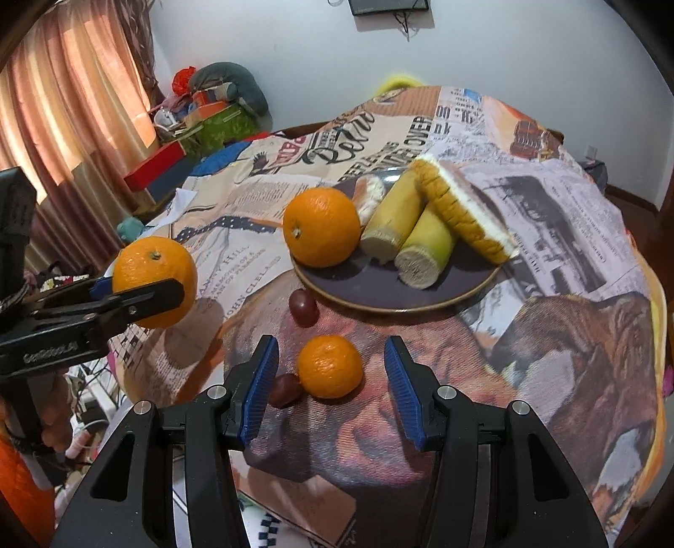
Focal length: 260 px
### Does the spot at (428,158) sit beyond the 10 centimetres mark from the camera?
yep

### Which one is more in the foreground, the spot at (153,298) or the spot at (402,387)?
spot at (402,387)

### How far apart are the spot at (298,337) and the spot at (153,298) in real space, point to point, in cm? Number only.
10.0

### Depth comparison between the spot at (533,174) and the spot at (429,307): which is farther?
spot at (533,174)

